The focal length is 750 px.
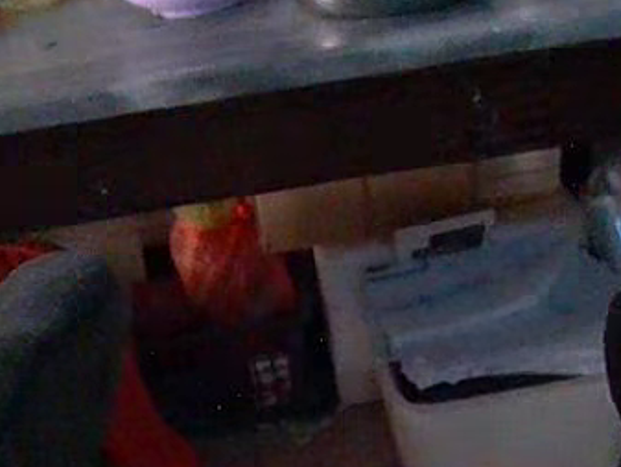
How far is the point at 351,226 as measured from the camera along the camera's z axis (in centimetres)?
102.6

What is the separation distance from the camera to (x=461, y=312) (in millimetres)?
905

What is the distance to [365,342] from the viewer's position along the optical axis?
110.1 centimetres

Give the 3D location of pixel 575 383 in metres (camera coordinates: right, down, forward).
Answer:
(0.314, 0.176, 0.875)

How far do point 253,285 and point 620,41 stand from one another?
0.742 m

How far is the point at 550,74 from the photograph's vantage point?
416 millimetres

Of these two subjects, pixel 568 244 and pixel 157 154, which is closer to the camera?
pixel 157 154

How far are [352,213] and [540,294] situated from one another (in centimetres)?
26.7

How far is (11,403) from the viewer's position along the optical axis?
0.067 meters

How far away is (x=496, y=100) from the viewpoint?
0.421 m

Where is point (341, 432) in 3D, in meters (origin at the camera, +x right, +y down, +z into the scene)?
(0.048, 0.300, 1.123)

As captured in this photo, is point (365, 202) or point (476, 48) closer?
point (476, 48)

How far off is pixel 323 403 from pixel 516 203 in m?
0.425

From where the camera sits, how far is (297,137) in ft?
1.381

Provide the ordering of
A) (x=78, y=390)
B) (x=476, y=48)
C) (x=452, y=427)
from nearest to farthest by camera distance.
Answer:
1. (x=78, y=390)
2. (x=476, y=48)
3. (x=452, y=427)

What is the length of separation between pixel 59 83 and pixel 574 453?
0.812 metres

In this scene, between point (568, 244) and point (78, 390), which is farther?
point (568, 244)

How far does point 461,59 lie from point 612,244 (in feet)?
2.258

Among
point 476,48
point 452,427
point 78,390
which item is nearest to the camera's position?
point 78,390

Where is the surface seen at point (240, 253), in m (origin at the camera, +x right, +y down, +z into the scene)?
(-0.098, 0.029, 1.066)

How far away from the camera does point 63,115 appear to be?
1.302 ft

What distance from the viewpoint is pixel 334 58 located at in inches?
15.77

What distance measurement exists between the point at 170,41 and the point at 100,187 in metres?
0.102
